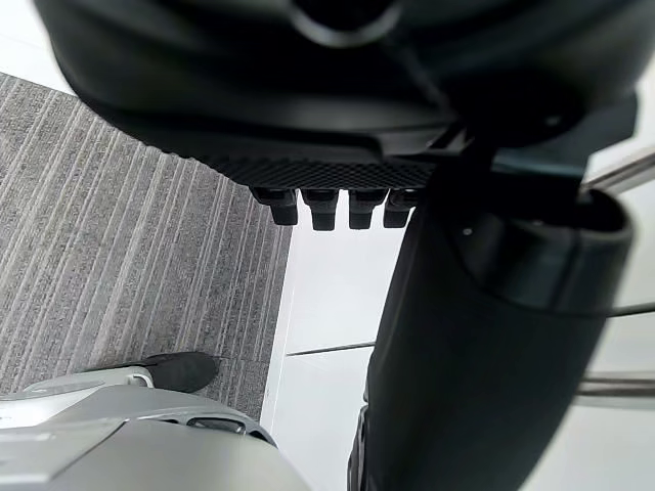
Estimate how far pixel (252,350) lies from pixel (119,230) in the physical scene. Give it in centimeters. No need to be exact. roughly 31 cm
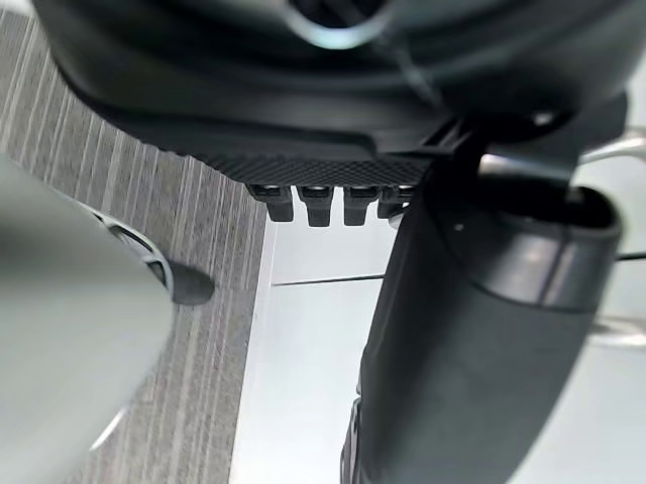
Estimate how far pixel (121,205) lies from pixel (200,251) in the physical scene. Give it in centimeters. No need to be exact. roughly 15 cm
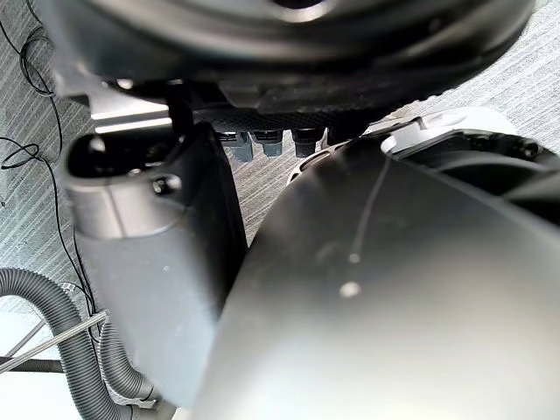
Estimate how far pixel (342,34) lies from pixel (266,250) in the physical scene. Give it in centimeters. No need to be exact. roughly 5 cm
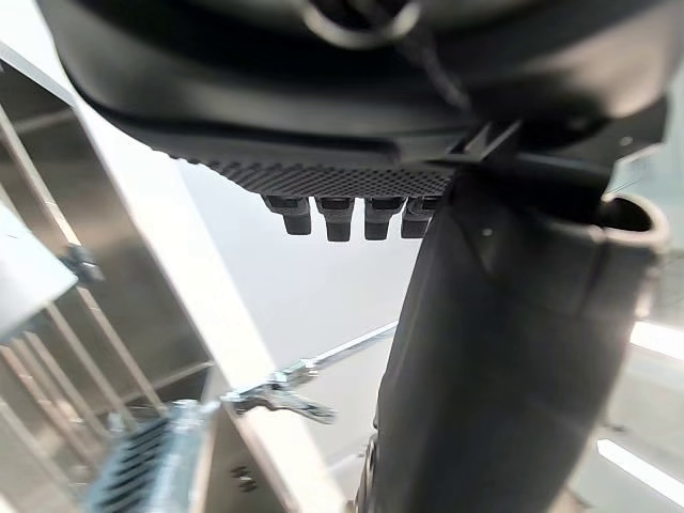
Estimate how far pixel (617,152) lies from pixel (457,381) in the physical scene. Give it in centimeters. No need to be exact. roughly 4 cm
